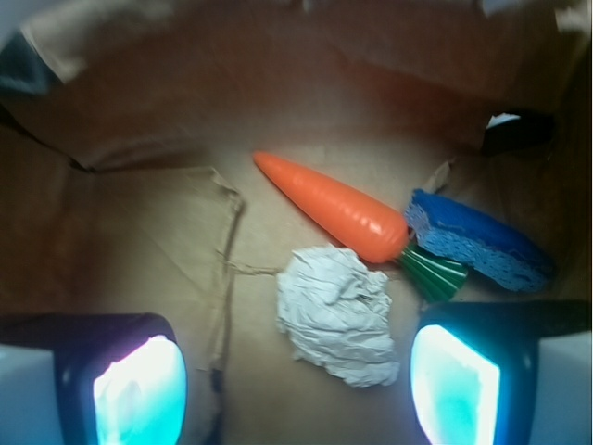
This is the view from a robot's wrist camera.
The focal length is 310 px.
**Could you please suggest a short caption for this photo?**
Objects inside a brown paper bag

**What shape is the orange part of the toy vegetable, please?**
A long, tapering cone

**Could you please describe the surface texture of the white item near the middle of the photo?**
It is crumpled, with many creases and wrinkles.

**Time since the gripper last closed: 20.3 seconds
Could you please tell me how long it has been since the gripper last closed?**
It has been 20.3 seconds since the gripper last closed.

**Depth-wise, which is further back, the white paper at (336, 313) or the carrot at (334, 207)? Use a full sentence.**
Depth comparison of the white paper at (336, 313) and the carrot at (334, 207): the farther is the carrot.

